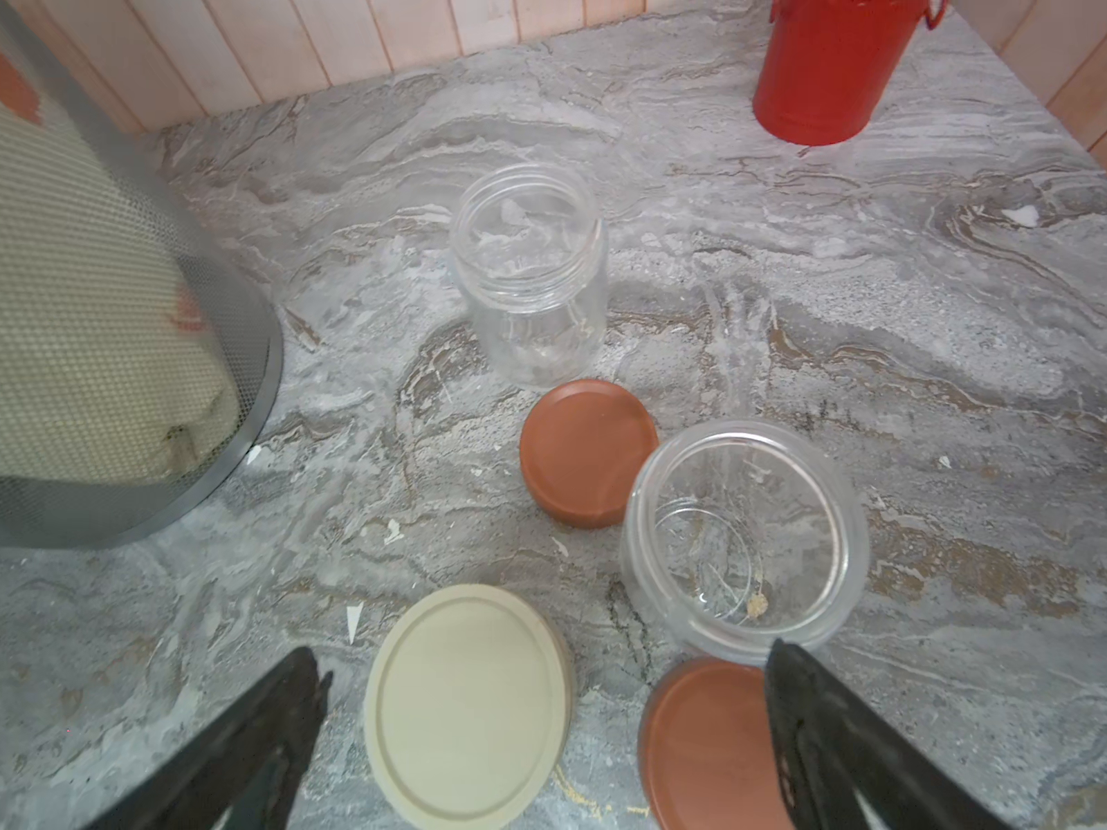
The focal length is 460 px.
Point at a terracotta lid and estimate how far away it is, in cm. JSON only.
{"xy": [587, 434], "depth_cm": 28.0}
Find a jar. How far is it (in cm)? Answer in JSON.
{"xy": [528, 223], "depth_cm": 24.8}
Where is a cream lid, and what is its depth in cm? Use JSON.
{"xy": [468, 698], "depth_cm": 18.2}
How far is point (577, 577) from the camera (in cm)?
26.4
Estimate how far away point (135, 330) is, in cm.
25.0
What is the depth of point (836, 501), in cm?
17.2
